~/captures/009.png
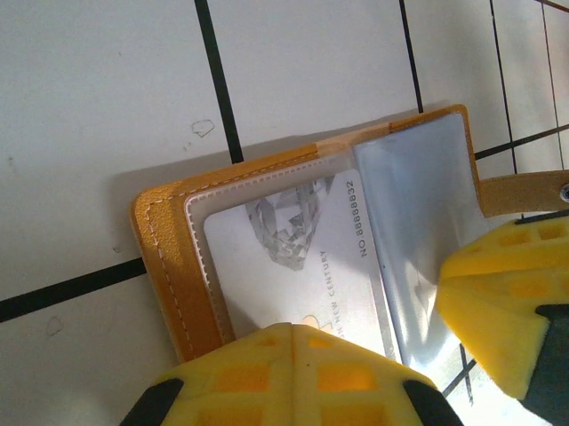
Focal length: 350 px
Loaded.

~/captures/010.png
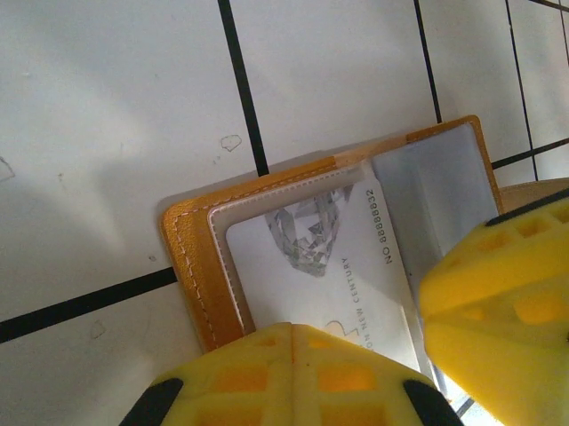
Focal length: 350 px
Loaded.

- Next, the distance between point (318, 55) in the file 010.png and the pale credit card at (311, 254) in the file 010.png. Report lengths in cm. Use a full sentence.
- Measured in 3D, the distance from point (318, 55) in the file 010.png to the pale credit card at (311, 254) in the file 010.png is 6.8cm.
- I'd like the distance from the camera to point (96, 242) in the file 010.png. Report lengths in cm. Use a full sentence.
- The camera sees point (96, 242) in the file 010.png at a depth of 7.7cm.
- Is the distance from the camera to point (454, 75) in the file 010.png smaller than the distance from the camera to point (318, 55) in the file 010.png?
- No
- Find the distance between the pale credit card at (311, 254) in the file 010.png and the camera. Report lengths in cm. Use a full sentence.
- The pale credit card at (311, 254) in the file 010.png is at a depth of 10.1cm.
